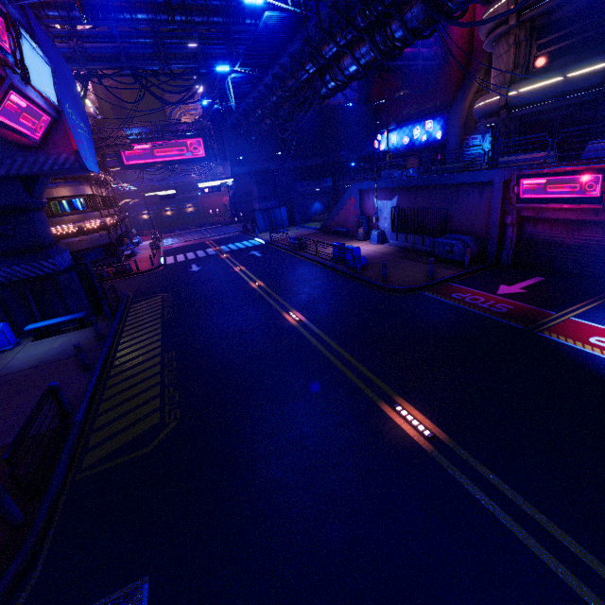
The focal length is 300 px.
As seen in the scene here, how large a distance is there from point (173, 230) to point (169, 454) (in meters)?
60.9

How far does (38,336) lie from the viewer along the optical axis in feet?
48.3

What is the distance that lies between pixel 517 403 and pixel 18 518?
1092 centimetres

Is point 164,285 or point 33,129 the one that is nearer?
point 33,129

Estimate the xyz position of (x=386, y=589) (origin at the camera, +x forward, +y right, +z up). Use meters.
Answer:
(4.40, 1.22, -4.18)

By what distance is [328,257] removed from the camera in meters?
22.2

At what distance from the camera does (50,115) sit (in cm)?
1263

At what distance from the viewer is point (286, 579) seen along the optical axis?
15.4ft

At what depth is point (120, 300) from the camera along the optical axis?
63.4 ft

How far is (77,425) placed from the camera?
27.7 feet

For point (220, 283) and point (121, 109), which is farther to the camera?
point (121, 109)

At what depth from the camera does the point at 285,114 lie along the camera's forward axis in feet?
76.1

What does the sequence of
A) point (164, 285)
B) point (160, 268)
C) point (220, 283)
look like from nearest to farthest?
point (220, 283), point (164, 285), point (160, 268)

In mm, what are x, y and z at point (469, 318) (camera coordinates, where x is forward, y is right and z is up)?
(11453, 6317, -591)

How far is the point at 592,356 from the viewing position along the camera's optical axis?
8.48 m

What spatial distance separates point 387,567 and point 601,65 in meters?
22.1

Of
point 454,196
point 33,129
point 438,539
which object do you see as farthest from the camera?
point 454,196

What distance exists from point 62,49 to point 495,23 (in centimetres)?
2656

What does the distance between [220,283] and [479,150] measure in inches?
1172

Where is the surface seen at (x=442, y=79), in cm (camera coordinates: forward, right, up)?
(3050, 1415, 2245)

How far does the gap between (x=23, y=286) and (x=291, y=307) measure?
13194mm

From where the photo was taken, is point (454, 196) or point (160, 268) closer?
point (454, 196)

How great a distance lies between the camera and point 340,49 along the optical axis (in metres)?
14.8
